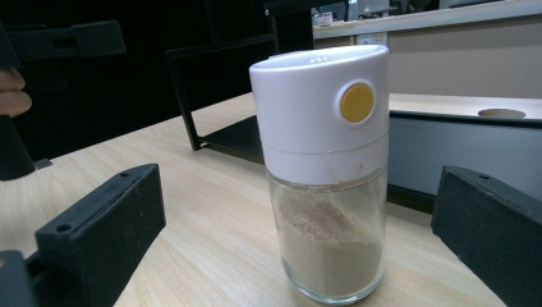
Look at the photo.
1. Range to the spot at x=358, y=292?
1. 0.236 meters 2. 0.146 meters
2.
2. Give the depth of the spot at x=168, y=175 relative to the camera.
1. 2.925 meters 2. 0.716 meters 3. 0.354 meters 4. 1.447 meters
3.
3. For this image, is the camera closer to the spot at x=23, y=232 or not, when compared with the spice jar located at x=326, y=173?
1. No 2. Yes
1.
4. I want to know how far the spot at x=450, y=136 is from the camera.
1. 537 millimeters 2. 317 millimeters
2.
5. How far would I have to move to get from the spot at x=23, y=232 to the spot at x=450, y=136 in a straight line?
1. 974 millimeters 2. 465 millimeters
2.
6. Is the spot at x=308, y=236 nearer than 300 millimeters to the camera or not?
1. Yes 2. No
1.
